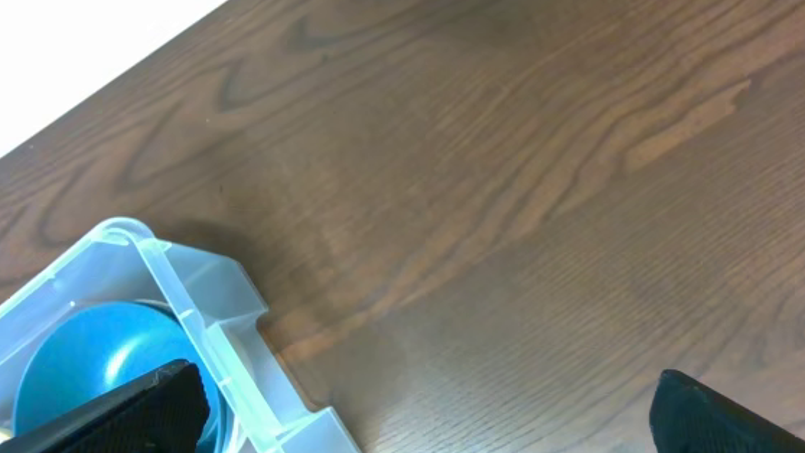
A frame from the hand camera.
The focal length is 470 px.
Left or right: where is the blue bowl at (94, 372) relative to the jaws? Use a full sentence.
To line up with the blue bowl at (94, 372), the gripper must shift left.
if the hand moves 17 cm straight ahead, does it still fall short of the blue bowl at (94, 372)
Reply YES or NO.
YES
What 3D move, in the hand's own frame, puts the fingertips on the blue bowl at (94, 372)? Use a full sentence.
The TCP reaches the blue bowl at (94, 372) after a tool-frame translation of 27.8 cm to the left, 19.9 cm down and 23.4 cm forward.
